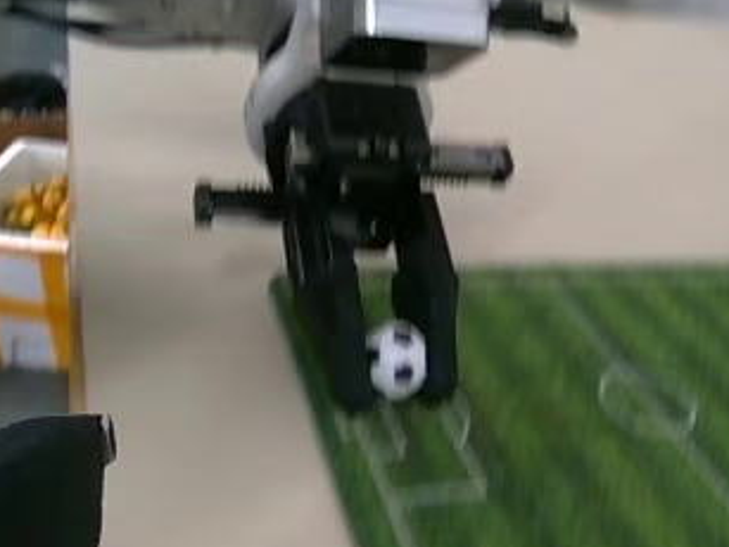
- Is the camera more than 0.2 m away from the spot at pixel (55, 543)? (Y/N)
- N
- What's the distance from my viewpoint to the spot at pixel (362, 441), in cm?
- Close to 27.9 cm.
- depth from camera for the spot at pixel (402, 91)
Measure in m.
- The camera is 0.314 m from the spot at pixel (402, 91).
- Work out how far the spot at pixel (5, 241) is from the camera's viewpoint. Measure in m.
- Somewhere near 1.364 m.
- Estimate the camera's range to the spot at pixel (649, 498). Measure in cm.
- I'd say 26.7 cm.
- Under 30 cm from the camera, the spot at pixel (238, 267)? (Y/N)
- N
